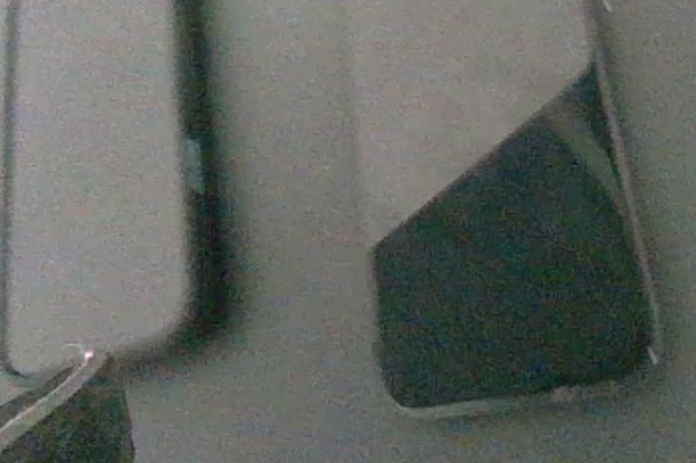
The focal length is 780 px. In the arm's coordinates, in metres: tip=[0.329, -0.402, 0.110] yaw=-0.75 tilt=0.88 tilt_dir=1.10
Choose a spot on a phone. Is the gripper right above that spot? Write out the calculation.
Phone: pixel (108, 183)
Spot straight below the gripper: (591, 431)
Offset right in the picture ~ -0.145 m
Offset up in the picture ~ 0.073 m
Picture right, in the arm's axes = (cos(yaw), sin(yaw)) = (cos(-0.75), sin(-0.75)) = (0.732, -0.682)
Picture up, in the arm's axes = (-sin(yaw), cos(yaw)) = (0.682, 0.732)
Move = offset right * picture right + offset up * picture up = -0.145 * (0.732, -0.682) + 0.073 * (0.682, 0.732) = (-0.056, 0.152) m
New position = tip + move = (0.329, -0.402) + (-0.056, 0.152) = (0.273, -0.250) m
Distance to move = sqrt((-0.056)**2 + 0.152**2) = 0.162 m
Lined up (within 0.02 m)? 0.162 >= 0.02, so no
